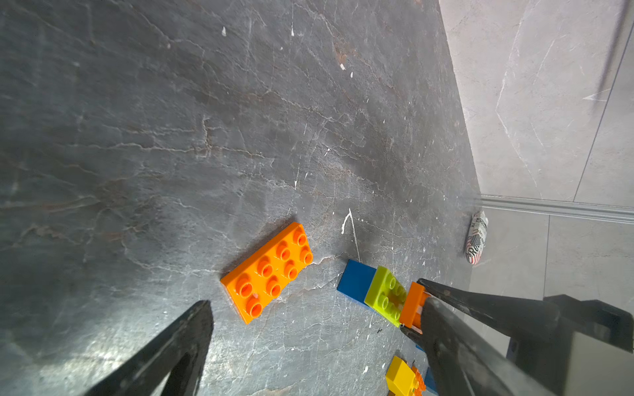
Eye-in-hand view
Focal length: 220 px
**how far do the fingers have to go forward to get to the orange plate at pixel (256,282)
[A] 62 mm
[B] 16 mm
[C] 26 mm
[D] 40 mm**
D

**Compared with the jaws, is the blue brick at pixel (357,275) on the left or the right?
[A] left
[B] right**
B

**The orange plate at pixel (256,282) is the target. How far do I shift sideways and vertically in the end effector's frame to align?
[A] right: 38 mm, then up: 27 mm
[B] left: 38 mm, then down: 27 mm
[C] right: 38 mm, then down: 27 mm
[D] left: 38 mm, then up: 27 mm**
B

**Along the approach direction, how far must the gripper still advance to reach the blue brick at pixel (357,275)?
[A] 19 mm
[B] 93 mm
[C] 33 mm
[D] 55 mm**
B

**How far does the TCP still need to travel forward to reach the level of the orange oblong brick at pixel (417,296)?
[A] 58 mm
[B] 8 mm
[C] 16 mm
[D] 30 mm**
A

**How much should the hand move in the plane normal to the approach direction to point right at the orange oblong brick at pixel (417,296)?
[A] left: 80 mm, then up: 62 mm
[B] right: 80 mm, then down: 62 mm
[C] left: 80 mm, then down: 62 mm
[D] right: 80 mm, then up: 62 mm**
B

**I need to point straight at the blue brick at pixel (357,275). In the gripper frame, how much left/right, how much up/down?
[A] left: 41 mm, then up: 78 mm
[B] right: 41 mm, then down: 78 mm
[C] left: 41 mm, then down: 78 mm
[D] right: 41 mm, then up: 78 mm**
B

